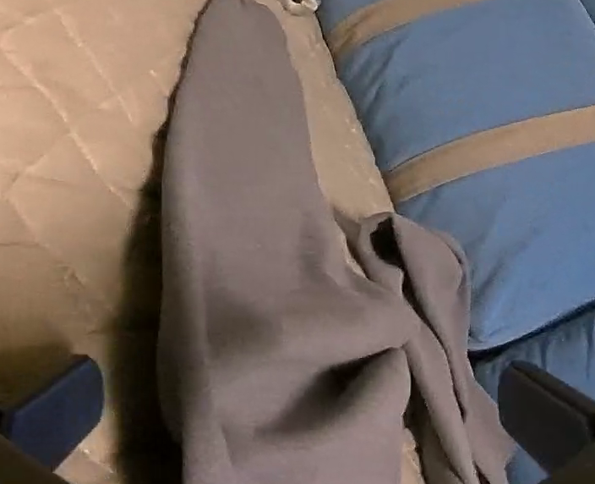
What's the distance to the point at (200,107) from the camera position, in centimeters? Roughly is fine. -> 28 cm
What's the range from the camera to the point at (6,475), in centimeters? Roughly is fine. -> 7 cm
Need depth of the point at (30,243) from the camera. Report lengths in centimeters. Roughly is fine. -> 16 cm
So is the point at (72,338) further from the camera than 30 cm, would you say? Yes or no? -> no
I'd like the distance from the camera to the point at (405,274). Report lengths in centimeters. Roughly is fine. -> 44 cm
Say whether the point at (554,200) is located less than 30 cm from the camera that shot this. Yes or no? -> no
